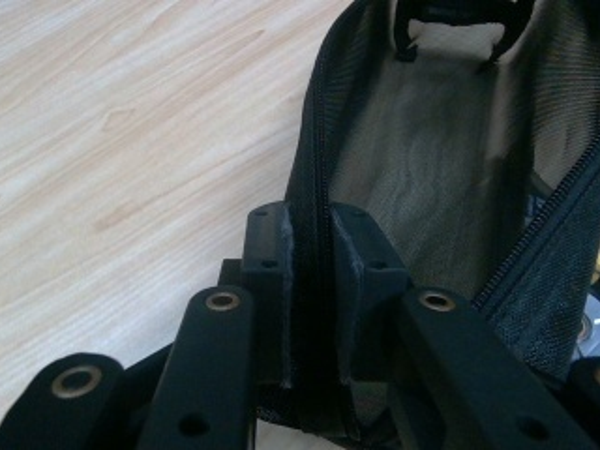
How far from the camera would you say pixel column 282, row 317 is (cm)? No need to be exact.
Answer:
approx. 8 cm
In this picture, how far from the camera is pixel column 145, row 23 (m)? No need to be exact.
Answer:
approx. 0.26 m
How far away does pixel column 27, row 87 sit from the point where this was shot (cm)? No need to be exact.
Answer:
approx. 24 cm
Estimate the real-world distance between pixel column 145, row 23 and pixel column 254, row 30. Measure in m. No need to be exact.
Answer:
approx. 0.08 m
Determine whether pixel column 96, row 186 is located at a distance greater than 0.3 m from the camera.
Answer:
nope
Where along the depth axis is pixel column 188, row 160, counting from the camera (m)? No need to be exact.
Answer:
approx. 0.20 m
